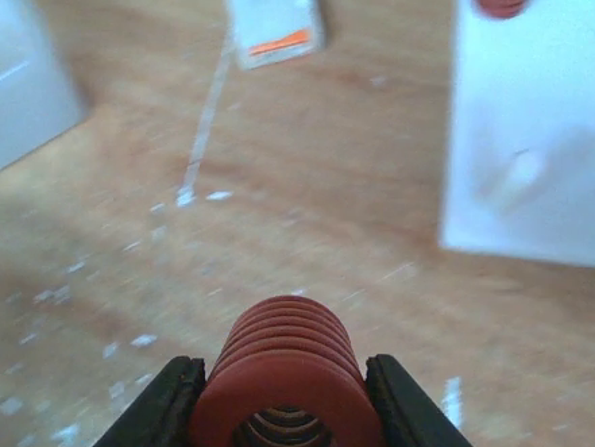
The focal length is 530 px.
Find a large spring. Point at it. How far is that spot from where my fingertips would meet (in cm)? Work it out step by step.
Where the fingertips would meet: at (286, 380), depth ≈ 9.6 cm
Large spring: at (288, 442), depth ≈ 8.6 cm
Forward = object depth − fingertip depth = 8.6 − 9.6 = -1.0 cm
Right of the fingertips ≈ 0.0 cm
Down from the fingertips ≈ 0.7 cm
Total distance = √(forward² + right² + down²) = √((-1.0)² + 0.0² + 0.7²) = 1.2 cm
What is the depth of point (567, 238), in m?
0.247
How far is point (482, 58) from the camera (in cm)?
27.8
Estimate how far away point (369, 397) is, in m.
0.083
